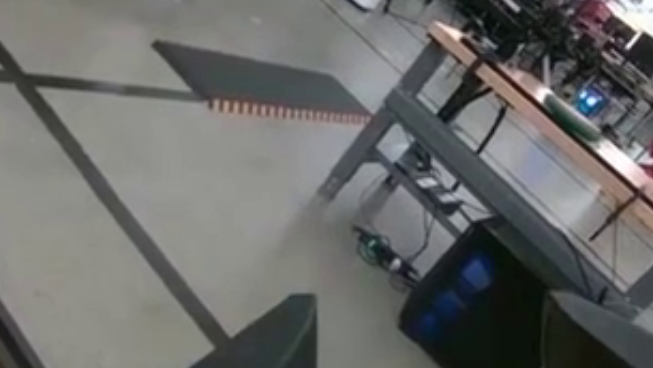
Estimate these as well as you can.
**Question:** What depth does the camera see pixel x=88, y=360 at?
[A] 1.5 m
[B] 0.7 m
**Answer:** [A] 1.5 m

**Question:** Let me know the depth of pixel x=240, y=163.
[A] 1.7 m
[B] 2.6 m
**Answer:** [B] 2.6 m

**Question:** Estimate how far from the lens pixel x=272, y=244 is.
[A] 1.1 m
[B] 2.3 m
[C] 5.0 m
[D] 0.5 m
**Answer:** [B] 2.3 m

**Question:** What's the depth to pixel x=275, y=22?
[A] 4.1 m
[B] 6.1 m
**Answer:** [A] 4.1 m

**Question:** Say the depth of pixel x=37, y=114.
[A] 2.1 m
[B] 1.1 m
**Answer:** [A] 2.1 m

**Question:** How long would a straight line from pixel x=88, y=360 to pixel x=275, y=22 be?
[A] 3.0 m
[B] 1.6 m
**Answer:** [A] 3.0 m

